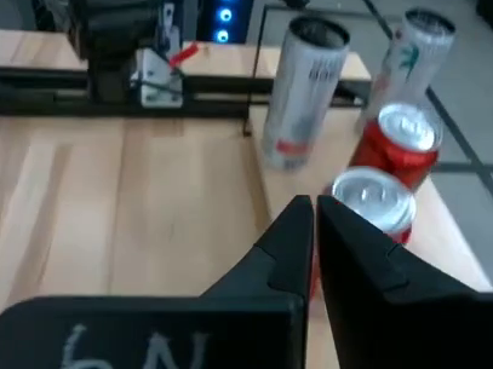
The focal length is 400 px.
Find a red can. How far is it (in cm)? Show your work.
Pixel: (397, 149)
Edges: (365, 128), (437, 156)
Apparent size = sqrt((437 - 365)**2 + (156 - 128)**2) = 77 px
Actual size ~ 6.1 cm
Distance = focal length * actual size / apparent size = 400 * 6.1 / 77 = 31.7 cm
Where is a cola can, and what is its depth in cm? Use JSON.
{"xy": [314, 52], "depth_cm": 32.9}
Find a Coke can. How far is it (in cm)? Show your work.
Pixel: (367, 189)
Edges: (342, 173), (412, 221)
Apparent size = sqrt((412 - 342)**2 + (221 - 173)**2) = 85 px
Actual size ~ 5.5 cm
Distance = focal length * actual size / apparent size = 400 * 5.5 / 85 = 25.9 cm
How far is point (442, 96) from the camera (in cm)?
230.9
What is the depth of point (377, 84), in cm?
44.6
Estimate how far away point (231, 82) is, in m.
0.560
